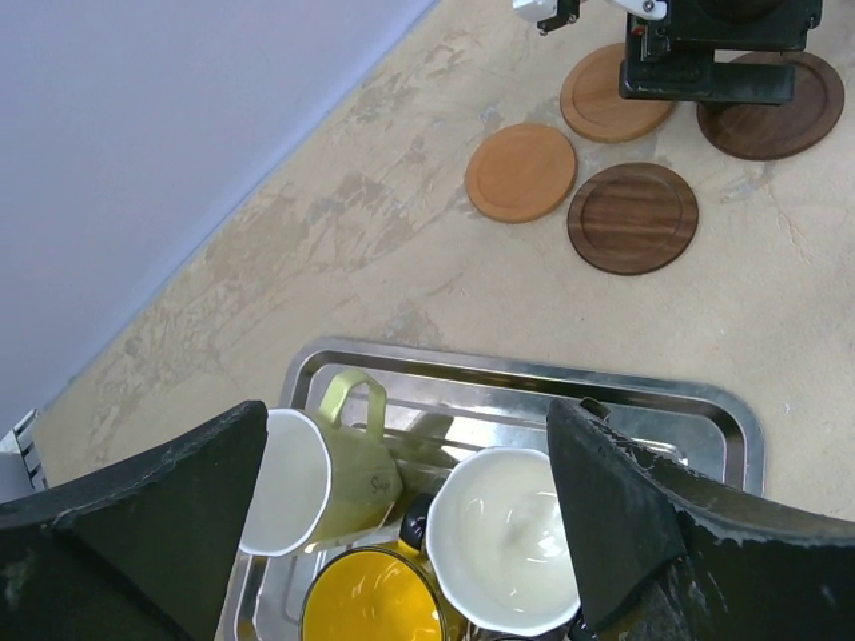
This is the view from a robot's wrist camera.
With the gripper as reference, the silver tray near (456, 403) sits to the right.
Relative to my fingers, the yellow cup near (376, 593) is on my left.
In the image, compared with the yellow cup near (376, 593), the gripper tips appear higher.
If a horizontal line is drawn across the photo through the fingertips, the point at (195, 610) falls below it.
